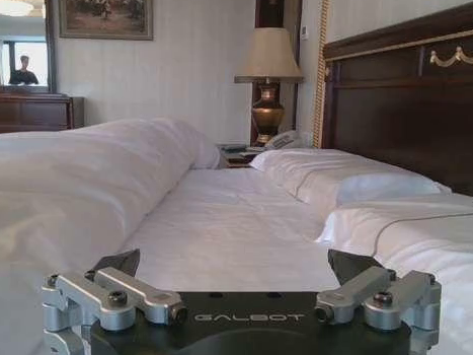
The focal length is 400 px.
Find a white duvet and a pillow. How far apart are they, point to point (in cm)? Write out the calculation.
White duvet: at (23, 206), depth ≈ 65.5 cm
Pillow: at (327, 179), depth ≈ 125.1 cm
Gap across the image ≈ 67.1 cm
Depth gap = 125.1 - 65.5 = 59.6 cm
Total distance = √(gap across the image² + depth gap²) = √(67.1² + 59.6²) = 89.7 cm
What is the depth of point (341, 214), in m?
0.923
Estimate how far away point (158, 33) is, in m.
3.540
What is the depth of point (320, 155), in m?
1.638
